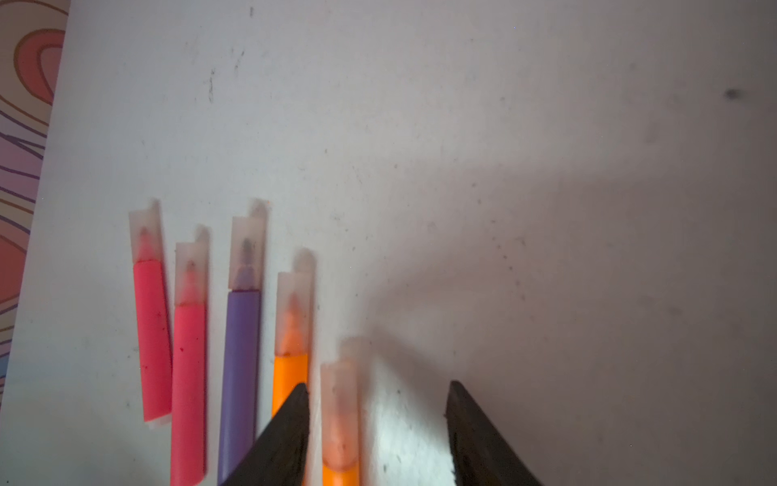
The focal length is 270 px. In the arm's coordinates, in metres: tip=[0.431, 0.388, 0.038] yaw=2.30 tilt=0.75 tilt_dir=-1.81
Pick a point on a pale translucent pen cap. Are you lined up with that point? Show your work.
Pale translucent pen cap: pixel (338, 373)
Spot straight below the gripper: (392, 378)
Gap right in the picture ~ -0.025 m
Gap up in the picture ~ -0.001 m
Picture right, in the arm's axes = (cos(yaw), sin(yaw)) = (cos(2.30), sin(2.30)) = (-0.666, 0.746)
Picture up, in the arm's axes = (-sin(yaw), cos(yaw)) = (-0.746, -0.666)
Move = gap right * picture right + gap up * picture up = -0.025 * (-0.666, 0.746) + (-0.001) * (-0.746, -0.666) = (0.017, -0.018) m
Target = tip + move = (0.431, 0.388) + (0.017, -0.018) = (0.448, 0.370) m
Length of the move = sqrt(0.017**2 + (-0.018)**2) = 0.025 m
Lined up (within 0.02 m)? 0.025 >= 0.02, so no
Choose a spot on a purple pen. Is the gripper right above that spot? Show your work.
Purple pen: pixel (244, 301)
Spot straight below the gripper: (392, 378)
Gap right in the picture ~ -0.076 m
Gap up in the picture ~ 0.028 m
Picture right, in the arm's axes = (cos(yaw), sin(yaw)) = (cos(2.30), sin(2.30)) = (-0.666, 0.746)
Picture up, in the arm's axes = (-sin(yaw), cos(yaw)) = (-0.746, -0.666)
Move = gap right * picture right + gap up * picture up = -0.076 * (-0.666, 0.746) + 0.028 * (-0.746, -0.666) = (0.030, -0.075) m
Target = tip + move = (0.431, 0.388) + (0.030, -0.075) = (0.461, 0.313) m
Length of the move = sqrt(0.030**2 + (-0.075)**2) = 0.081 m
Lined up (within 0.02 m)? 0.081 >= 0.02, so no
